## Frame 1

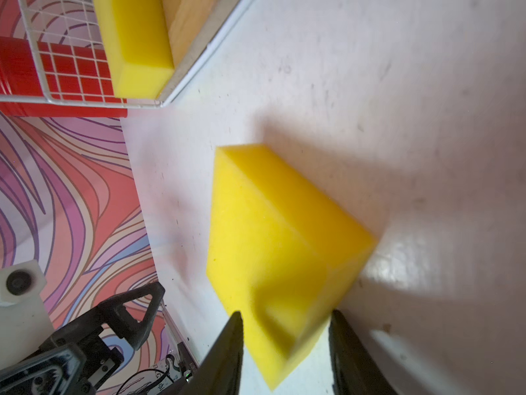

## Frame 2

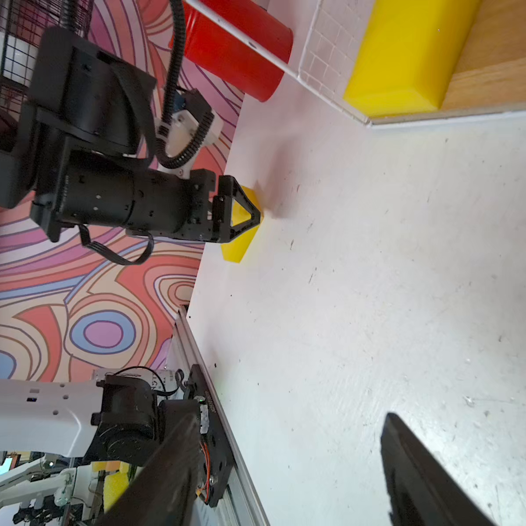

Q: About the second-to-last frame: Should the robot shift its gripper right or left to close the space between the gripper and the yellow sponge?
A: left
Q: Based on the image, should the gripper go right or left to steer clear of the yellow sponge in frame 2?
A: left
